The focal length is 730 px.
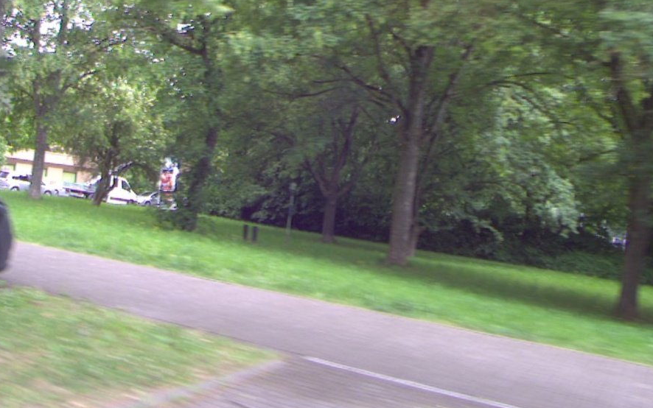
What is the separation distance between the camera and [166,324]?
6767mm

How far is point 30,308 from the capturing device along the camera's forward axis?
22.4 feet

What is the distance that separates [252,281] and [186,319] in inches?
132

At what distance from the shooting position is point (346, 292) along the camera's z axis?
10270 mm

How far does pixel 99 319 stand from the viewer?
672 centimetres

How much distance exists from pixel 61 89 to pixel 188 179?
35.6 feet

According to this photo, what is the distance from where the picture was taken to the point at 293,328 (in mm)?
7606

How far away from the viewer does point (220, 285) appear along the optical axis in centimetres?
992

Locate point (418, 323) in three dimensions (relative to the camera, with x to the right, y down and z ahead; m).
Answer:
(1.06, 1.38, 8.92)

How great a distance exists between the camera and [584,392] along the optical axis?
255 inches

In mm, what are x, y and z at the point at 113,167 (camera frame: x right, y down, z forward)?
(-11836, -1956, 39193)

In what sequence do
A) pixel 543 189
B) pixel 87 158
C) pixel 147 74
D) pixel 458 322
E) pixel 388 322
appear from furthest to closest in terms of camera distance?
pixel 87 158 → pixel 543 189 → pixel 147 74 → pixel 458 322 → pixel 388 322

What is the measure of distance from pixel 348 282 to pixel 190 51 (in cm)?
1552

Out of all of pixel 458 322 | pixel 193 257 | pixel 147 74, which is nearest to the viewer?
pixel 458 322

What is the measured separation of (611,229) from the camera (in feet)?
130

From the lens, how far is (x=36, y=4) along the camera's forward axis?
5.30 m

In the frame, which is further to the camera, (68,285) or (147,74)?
(147,74)

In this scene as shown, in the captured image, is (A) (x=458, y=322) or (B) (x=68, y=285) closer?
(B) (x=68, y=285)

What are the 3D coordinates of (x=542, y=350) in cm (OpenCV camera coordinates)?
(229, 152, 826)

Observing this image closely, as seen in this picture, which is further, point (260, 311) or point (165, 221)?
point (165, 221)

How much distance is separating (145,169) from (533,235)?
21.0m

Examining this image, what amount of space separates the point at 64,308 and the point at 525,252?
34373mm

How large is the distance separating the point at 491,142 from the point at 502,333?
16.5 metres
